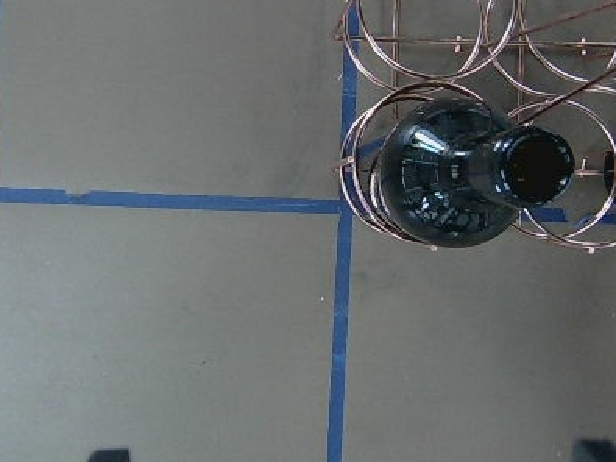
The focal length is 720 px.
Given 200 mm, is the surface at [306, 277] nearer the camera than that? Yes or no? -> No.
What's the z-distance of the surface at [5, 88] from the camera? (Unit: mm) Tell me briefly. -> About 478 mm.
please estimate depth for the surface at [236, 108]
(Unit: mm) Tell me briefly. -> I'd say 487 mm.
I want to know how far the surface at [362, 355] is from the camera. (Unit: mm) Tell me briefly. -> The surface at [362, 355] sits about 503 mm away.
